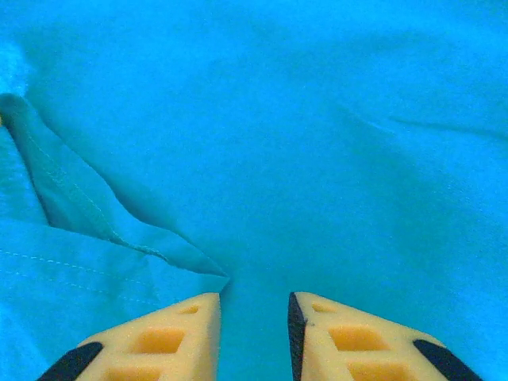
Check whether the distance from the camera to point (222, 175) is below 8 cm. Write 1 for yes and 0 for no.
0
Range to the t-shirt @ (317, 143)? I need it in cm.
Looks like 11.4 cm.
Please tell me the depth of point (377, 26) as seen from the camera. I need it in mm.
Roughly 109 mm from the viewpoint.
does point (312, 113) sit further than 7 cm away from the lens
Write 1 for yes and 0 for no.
1
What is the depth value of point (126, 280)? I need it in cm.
The depth is 12.7 cm.
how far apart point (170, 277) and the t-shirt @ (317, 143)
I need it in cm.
I get 7.8 cm.
